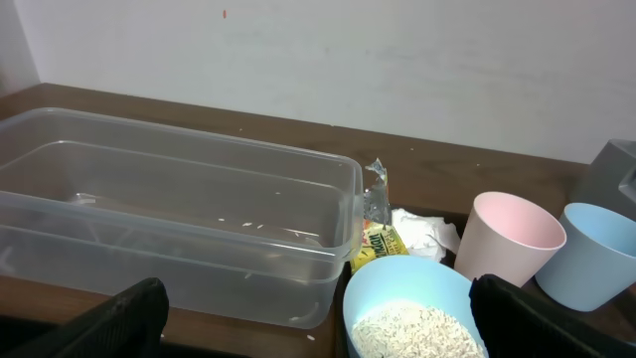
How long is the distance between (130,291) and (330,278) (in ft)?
0.515

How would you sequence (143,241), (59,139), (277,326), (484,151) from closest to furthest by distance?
(143,241) → (277,326) → (59,139) → (484,151)

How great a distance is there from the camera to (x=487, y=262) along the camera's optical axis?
276mm

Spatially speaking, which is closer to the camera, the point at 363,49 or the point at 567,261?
the point at 567,261

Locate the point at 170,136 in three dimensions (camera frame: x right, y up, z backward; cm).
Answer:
(-14.5, 4.1, -31.0)

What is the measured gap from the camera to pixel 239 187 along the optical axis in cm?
33.2

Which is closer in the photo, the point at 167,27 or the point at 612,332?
the point at 612,332

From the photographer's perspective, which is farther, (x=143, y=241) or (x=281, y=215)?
(x=281, y=215)

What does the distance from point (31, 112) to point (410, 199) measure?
430mm

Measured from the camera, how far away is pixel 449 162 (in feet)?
1.808

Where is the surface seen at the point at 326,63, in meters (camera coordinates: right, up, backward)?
(0.010, 0.201, -0.558)

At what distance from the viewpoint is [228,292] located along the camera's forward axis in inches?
9.38

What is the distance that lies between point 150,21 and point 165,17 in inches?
1.11

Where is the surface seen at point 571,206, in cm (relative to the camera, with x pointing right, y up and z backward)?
(24.2, -2.6, -30.8)

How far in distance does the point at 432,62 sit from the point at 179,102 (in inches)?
18.38

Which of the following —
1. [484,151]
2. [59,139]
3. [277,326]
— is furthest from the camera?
[484,151]

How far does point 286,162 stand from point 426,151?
34.9 centimetres

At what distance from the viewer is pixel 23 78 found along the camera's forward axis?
577mm

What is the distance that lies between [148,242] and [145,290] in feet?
0.483

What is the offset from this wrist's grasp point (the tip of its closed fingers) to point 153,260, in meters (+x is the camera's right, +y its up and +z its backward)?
(-0.116, -0.023, -0.130)

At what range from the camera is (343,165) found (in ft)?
0.992

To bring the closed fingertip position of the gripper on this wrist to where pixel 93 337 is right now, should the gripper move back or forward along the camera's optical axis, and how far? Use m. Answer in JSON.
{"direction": "back", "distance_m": 0.030}

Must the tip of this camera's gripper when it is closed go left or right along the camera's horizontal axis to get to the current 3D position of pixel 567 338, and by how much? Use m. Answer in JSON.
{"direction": "right", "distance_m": 0.048}

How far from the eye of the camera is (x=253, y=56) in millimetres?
559

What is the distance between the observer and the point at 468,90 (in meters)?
0.566

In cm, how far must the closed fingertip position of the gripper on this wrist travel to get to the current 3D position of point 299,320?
17.8

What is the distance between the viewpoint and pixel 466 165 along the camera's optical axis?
552 millimetres
